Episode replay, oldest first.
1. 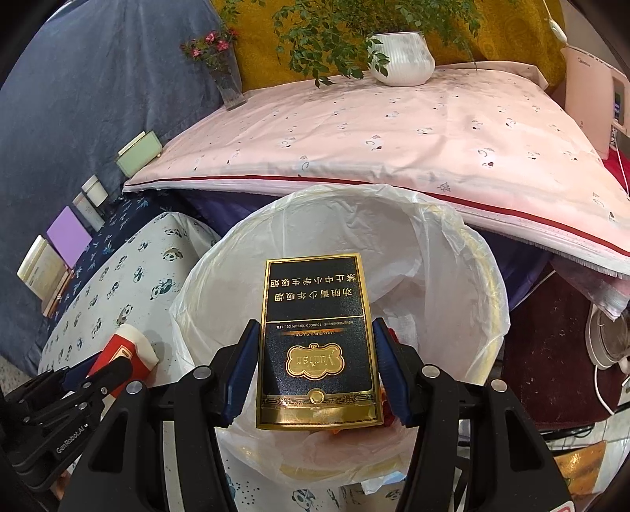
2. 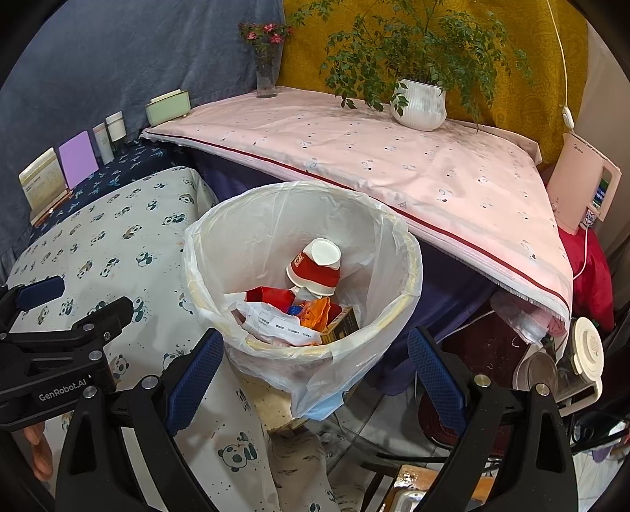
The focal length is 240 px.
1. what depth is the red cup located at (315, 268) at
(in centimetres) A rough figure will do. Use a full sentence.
The camera sees the red cup located at (315, 268) at a depth of 38 cm.
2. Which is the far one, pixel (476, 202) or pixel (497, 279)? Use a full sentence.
Comparing how far pixel (476, 202) and pixel (497, 279) are from the camera, the farther is pixel (476, 202).
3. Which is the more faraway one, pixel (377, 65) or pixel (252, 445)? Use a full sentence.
Seen from the camera, of pixel (377, 65) and pixel (252, 445) the further one is pixel (377, 65).
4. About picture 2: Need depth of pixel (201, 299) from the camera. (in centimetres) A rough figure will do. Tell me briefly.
Pixel (201, 299) has a depth from the camera of 20 cm.
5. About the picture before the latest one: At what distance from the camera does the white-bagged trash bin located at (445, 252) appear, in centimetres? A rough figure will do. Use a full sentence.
Seen from the camera, the white-bagged trash bin located at (445, 252) lies at a depth of 18 cm.
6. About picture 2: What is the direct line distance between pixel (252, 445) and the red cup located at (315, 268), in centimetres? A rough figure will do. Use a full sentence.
Pixel (252, 445) and the red cup located at (315, 268) are 27 cm apart.
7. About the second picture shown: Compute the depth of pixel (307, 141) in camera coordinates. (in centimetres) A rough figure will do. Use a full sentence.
Relative to the camera, pixel (307, 141) sits at a depth of 41 cm.
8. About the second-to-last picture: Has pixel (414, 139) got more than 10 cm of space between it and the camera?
yes
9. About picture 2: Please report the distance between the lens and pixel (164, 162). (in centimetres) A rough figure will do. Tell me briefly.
Pixel (164, 162) lies at roughly 69 cm from the camera.
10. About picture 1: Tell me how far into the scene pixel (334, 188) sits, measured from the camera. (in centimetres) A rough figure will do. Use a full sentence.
From where the picture was taken, pixel (334, 188) is about 23 cm away.
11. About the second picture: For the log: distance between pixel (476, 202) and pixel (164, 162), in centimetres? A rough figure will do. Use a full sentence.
The direct distance between pixel (476, 202) and pixel (164, 162) works out to 91 cm.
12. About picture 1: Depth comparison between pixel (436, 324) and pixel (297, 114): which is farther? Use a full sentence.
Comparing how far pixel (436, 324) and pixel (297, 114) are from the camera, the farther is pixel (297, 114).
